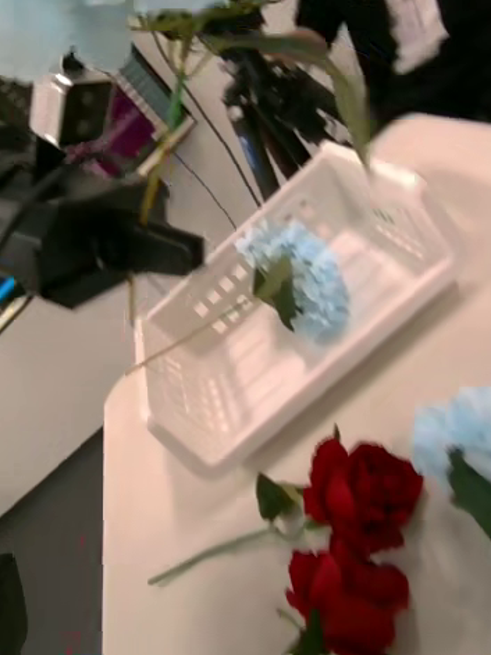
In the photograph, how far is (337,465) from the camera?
421 millimetres

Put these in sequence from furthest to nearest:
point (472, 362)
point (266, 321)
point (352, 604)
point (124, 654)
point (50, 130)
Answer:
point (266, 321) → point (124, 654) → point (472, 362) → point (352, 604) → point (50, 130)

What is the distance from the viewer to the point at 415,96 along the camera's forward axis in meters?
1.277

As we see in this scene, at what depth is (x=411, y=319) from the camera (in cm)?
57.0

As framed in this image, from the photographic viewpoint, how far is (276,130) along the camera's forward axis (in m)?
0.971

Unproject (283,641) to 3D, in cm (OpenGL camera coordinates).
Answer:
(2.9, -24.4, -43.4)

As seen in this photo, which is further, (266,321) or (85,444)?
(85,444)

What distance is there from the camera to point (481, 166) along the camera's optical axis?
2.159 feet

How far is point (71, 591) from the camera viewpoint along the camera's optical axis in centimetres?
204.9

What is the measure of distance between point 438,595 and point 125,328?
225.6cm

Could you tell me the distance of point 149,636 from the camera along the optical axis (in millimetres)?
538

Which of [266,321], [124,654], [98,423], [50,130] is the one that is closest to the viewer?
[50,130]

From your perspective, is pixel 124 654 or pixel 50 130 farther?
pixel 124 654

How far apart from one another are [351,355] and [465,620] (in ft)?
0.829

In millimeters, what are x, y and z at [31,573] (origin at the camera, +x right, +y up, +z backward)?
(-891, -1024, -2323)

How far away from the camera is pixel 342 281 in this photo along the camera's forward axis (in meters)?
0.639

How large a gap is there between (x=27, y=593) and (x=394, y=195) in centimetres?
232.6

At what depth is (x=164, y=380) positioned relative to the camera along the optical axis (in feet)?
2.158

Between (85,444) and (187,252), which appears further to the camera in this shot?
(85,444)

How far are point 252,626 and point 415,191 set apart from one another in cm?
40.8

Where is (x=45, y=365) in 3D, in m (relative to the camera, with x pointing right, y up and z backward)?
(-0.905, -0.168, -2.489)

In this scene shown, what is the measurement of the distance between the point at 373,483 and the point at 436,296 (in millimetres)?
241

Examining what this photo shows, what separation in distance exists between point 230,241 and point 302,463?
1.079 feet
